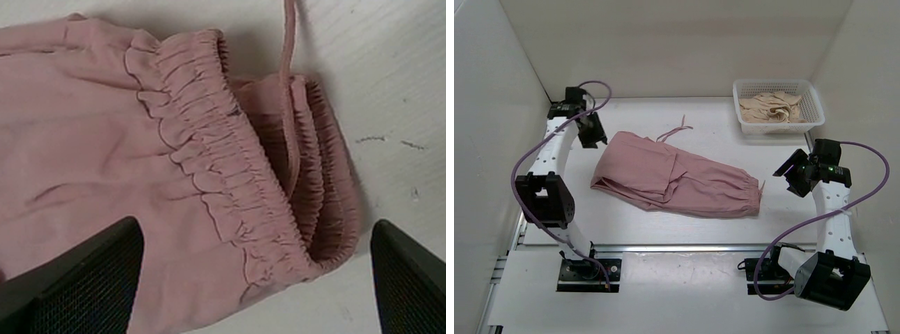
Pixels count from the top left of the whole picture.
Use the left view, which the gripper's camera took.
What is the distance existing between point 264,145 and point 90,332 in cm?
17.0

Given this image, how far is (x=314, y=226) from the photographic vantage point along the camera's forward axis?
0.278 meters

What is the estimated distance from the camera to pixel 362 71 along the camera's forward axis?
263 millimetres

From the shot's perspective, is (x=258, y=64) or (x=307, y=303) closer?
(x=258, y=64)

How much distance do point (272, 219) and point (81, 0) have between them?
175 mm

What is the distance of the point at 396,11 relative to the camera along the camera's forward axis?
0.245 m

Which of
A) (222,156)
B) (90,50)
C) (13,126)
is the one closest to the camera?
(222,156)

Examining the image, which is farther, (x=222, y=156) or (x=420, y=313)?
(x=222, y=156)

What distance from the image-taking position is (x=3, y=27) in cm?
36.6

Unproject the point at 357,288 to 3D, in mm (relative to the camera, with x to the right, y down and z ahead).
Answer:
(80, 72, 317)

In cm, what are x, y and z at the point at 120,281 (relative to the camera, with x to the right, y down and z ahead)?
(-2.4, 2.8, 13.4)

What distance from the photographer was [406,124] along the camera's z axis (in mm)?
263

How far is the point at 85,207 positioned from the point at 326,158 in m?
0.147

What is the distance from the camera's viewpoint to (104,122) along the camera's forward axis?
0.964 feet

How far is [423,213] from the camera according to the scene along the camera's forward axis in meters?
0.277

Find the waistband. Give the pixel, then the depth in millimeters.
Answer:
(229, 171), 266 millimeters

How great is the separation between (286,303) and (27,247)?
0.633 feet

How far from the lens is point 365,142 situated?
27.7 cm
